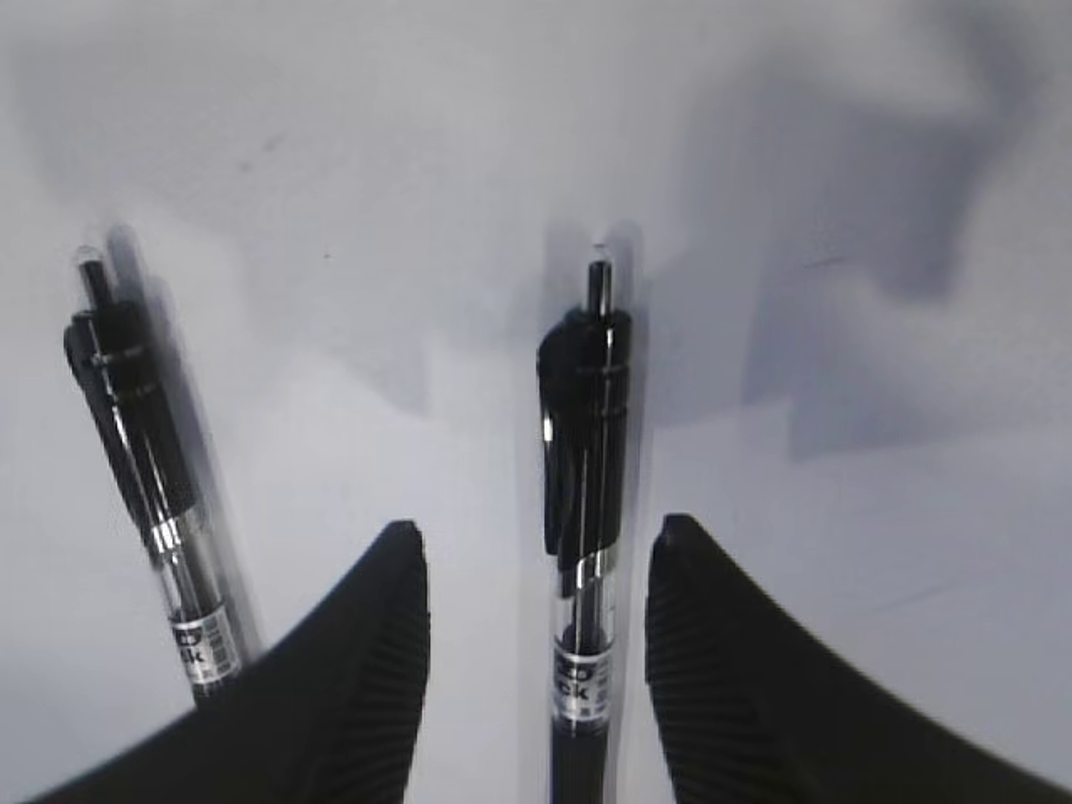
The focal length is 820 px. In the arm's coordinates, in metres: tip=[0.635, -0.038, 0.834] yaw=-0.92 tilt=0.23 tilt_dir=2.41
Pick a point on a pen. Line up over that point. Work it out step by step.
Pen: pixel (582, 360)
Going straight down, the gripper lands at: (560, 453)
Error right in the image ≈ 0.003 m
Error up in the image ≈ 0.018 m
Image right, in the arm's axes = (cos(yaw), sin(yaw)) = (cos(-0.92), sin(-0.92)) = (0.606, -0.796)
Image up, in the arm's axes = (-sin(yaw), cos(yaw)) = (0.796, 0.606)
Move = error right * image right + error up * image up = 0.003 * (0.606, -0.796) + 0.018 * (0.796, 0.606) = (0.016, 0.009) m
Goal = tip + move = (0.635, -0.038) + (0.016, 0.009) = (0.651, -0.029) m
Length of the move = sqrt(0.016^2 + 0.009^2) = 0.018 m
Already lined up (within 0.02 m)? 0.018 < 0.02, so yes
